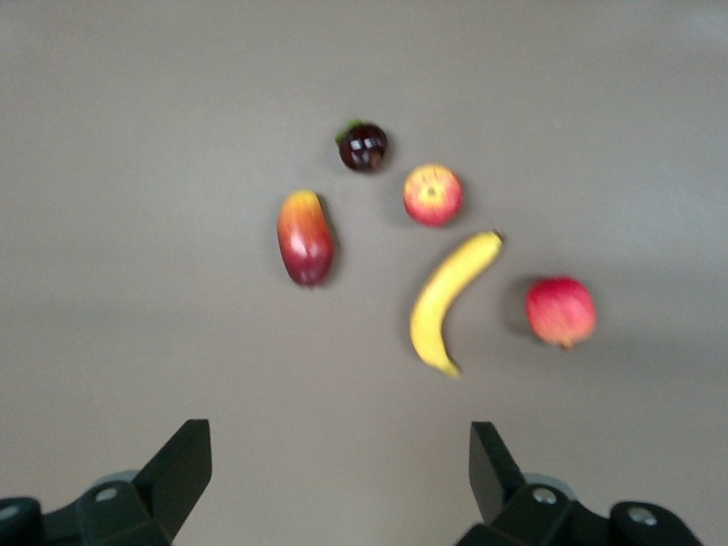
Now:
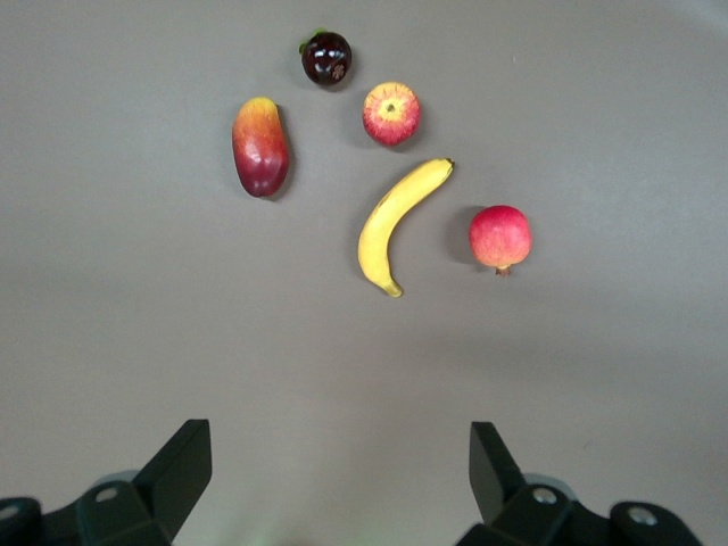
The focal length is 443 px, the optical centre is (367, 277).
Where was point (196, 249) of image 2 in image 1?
[249, 339]
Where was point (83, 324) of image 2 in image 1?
[148, 417]
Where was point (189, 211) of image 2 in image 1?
[241, 302]
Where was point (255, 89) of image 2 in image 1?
[296, 180]
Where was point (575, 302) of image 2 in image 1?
[652, 370]
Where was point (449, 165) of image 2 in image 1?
[498, 239]
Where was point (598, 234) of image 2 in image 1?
[671, 296]
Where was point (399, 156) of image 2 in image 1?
[445, 232]
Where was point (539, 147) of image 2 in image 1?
[594, 209]
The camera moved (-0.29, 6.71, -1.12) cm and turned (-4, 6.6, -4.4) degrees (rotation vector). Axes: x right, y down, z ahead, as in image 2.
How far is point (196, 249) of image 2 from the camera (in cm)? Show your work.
Same point in image 1: (249, 339)
Lens distortion: small
Without the rotation = (249, 339) rotated by (4, -6.6, 4.4) degrees = (190, 298)
Disparity in y = 298 - 249 = 49 px
Pixels from centre = 298 - 277 = 21 px
Depth = (focal length * move down - pixels from centre * move ahead) / disparity = (443 * 6.71 - 21 * (-1.12)) / 49 = (2972.53 - (-23.52)) / 49 = 2996.05 / 49 = 61.1 cm
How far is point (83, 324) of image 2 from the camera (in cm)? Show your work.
Same point in image 1: (148, 417)
Lens distortion: small
Without the rotation = (148, 417) rotated by (4, -6.6, 4.4) degrees = (76, 372)
Disparity in y = 372 - 324 = 48 px
Pixels from centre = 372 - 277 = 95 px
Depth = (focal length * move down - pixels from centre * move ahead) / disparity = (443 * 6.71 - 95 * (-1.12)) / 48 = (2972.53 - (-106.4)) / 48 = 3078.93 / 48 = 64.1 cm
